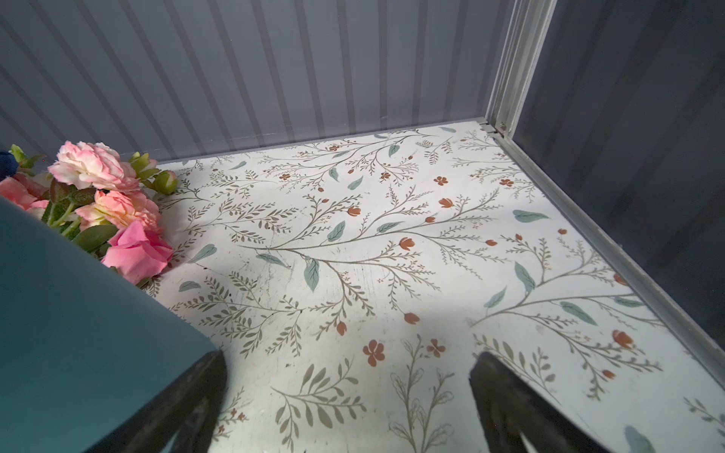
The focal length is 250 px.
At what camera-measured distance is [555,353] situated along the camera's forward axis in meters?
0.178

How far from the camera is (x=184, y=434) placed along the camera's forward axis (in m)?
0.076

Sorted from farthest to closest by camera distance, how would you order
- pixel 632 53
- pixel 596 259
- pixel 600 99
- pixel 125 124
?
1. pixel 125 124
2. pixel 600 99
3. pixel 632 53
4. pixel 596 259

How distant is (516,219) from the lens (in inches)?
10.46

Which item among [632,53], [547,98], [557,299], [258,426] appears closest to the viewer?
[258,426]

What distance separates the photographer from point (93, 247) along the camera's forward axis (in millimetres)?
239

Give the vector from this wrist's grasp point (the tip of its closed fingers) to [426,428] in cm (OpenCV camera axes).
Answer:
(4.6, 6.9, 6.2)

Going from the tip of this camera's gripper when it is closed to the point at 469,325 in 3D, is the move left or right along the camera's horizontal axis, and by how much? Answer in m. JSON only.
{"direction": "right", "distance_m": 0.092}

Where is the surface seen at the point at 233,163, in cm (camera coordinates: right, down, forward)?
(-18.5, -8.7, 40.1)

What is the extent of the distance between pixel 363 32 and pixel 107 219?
14.53 inches

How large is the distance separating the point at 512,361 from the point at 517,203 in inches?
6.62

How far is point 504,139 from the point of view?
0.391 metres

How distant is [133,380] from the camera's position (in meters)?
0.117

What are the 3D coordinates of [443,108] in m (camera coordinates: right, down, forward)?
(0.157, -0.180, 0.429)

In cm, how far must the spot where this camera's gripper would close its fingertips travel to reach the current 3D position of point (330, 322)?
12.0

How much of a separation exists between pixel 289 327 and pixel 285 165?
0.785 feet

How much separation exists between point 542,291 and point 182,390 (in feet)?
0.814

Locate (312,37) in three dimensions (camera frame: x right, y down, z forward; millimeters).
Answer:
(-54, -242, 357)

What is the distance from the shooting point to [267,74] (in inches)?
15.12

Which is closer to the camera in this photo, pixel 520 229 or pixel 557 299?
pixel 557 299

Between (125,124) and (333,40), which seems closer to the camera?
(333,40)

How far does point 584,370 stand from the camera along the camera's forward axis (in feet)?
0.556

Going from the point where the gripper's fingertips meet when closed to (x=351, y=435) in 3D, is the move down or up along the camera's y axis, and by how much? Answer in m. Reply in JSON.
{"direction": "down", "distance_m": 0.074}

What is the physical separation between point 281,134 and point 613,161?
17.71 inches

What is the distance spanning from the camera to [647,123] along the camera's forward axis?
0.246 m

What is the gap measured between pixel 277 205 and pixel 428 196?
0.612 feet

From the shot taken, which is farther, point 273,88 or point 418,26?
point 273,88
